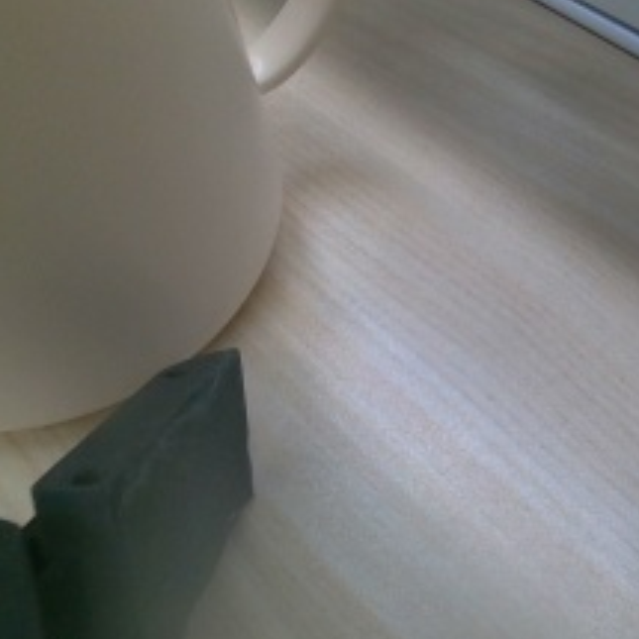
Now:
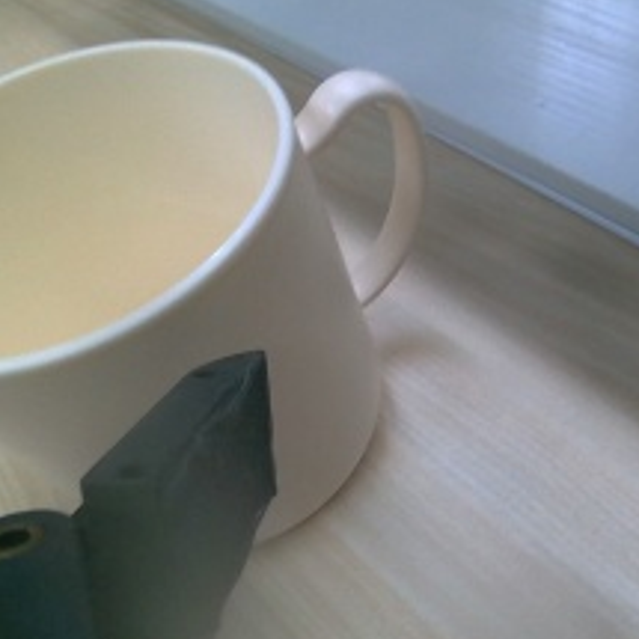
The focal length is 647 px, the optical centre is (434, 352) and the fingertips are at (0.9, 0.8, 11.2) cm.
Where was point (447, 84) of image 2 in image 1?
out of view
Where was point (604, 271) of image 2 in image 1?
[614, 98]
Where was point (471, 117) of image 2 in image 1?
out of view
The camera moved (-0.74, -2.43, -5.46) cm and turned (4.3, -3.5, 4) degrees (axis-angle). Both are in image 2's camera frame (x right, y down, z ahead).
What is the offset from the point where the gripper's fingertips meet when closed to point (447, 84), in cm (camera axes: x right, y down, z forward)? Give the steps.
Same point in image 1: out of view, so can't triangulate
Estimated depth ≈ 23.8 cm
Right of the camera = (x - centre x) · depth / focal length = (447 - 434) · 23.8 / 647 = 0.5 cm
Down from the camera = (y - centre y) · depth / focal length = (84 - 352) · 23.8 / 647 = -9.9 cm
Offset = (right, down, depth) - fingertips = (0.5, -9.9, 23.8) - (0.9, 0.8, 11.2) = (-0.4, -10.7, 12.6) cm
Between the fingers? no
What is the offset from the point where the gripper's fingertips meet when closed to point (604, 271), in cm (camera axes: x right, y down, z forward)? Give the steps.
Same point in image 1: (614, 98)
Lens distortion: small
Corrected for the turn = (614, 98) rotated by (-4.3, 3.5, -4) degrees = (635, 135)
Disparity in y = 135 - 271 = -136 px
Pixels from centre = 135 - 352 = -217 px
Depth = (focal length · move down - pixels from centre · move ahead) / disparity = (647 · (-2.43) - (-217) · (-5.46)) / (-136) = (-1572.21 - 1184.82) / (-136) = -2757.03 / (-136) = 20.3 cm
Right of the camera = (x - centre x) · depth / focal length = (604 - 434) · 20.3 / 647 = 5.3 cm
Down from the camera = (y - centre y) · depth / focal length = (271 - 352) · 20.3 / 647 = -2.5 cm
Offset = (right, down, depth) - fingertips = (5.3, -2.5, 20.3) - (0.9, 0.8, 11.2) = (4.4, -3.3, 9.1) cm
Between the fingers? no
